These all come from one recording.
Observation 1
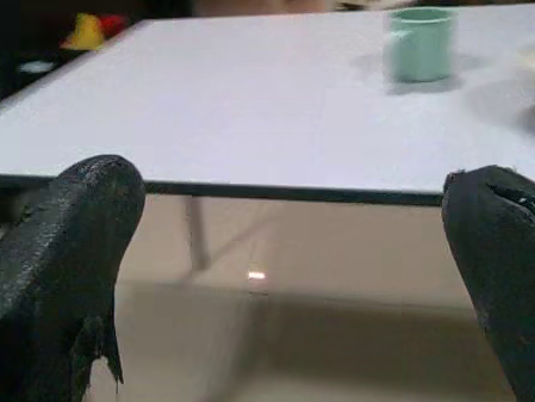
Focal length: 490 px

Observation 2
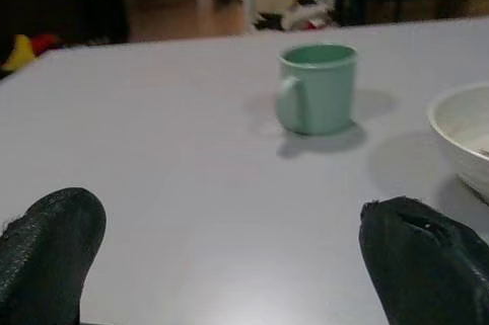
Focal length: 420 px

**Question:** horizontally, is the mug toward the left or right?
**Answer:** right

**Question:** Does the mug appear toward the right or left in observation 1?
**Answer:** right

